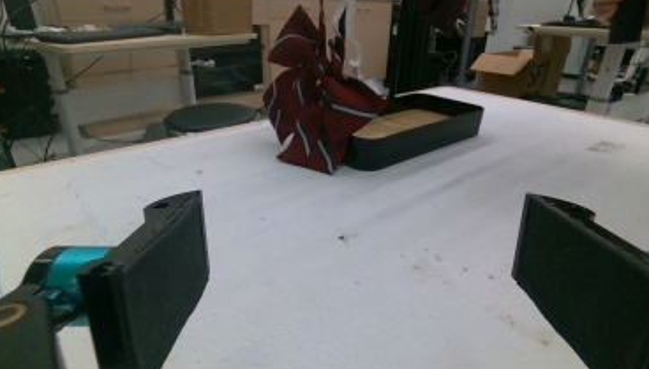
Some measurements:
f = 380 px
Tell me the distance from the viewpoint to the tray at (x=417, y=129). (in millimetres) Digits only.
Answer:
361
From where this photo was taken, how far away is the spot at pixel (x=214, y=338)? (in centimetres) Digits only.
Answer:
16.8
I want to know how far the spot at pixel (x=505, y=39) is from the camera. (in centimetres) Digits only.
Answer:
369.7
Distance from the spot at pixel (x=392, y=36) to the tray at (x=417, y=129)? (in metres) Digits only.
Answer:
3.434
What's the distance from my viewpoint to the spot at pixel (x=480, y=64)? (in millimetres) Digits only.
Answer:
2183
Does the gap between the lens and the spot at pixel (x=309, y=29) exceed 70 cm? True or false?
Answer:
False.
